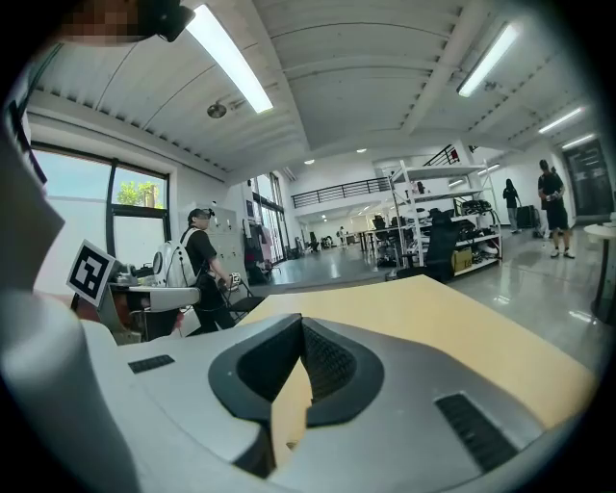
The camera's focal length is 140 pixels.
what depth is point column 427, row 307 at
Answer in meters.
0.426 meters.

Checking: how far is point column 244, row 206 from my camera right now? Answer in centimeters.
About 343.3 centimeters from the camera.

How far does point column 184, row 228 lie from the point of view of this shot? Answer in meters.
It's 1.768 meters away.

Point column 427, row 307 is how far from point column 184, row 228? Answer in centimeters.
Roughly 262.7 centimeters in a straight line.

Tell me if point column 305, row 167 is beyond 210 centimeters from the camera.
Yep

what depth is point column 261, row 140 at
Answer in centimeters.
I'd estimate 204.3 centimeters.

